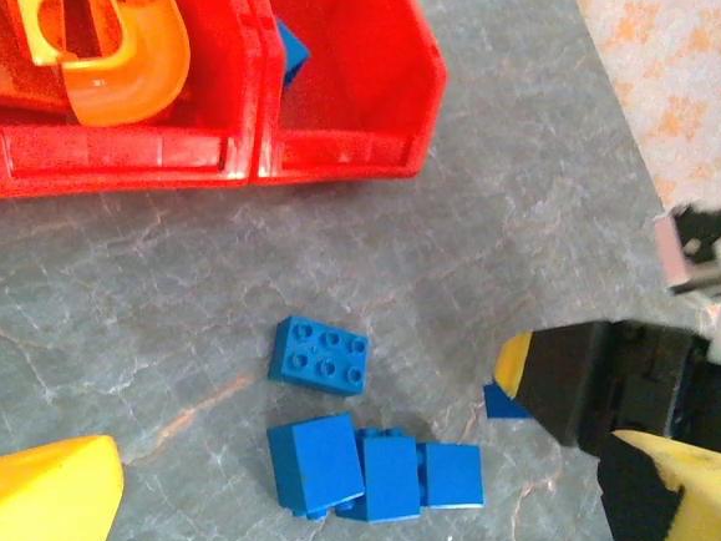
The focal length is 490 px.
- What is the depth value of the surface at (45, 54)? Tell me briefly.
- It's roughly 20.8 centimetres from the lens.
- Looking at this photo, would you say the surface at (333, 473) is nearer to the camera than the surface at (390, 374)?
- Yes.
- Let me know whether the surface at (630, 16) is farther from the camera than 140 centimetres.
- No.
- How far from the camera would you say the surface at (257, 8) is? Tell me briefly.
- Looks like 22.9 centimetres.
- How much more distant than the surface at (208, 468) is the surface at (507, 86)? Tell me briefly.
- I'd say 25.1 centimetres.
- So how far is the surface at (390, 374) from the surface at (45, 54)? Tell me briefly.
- Looks like 23.8 centimetres.
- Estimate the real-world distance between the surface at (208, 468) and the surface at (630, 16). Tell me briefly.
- approx 72.1 centimetres
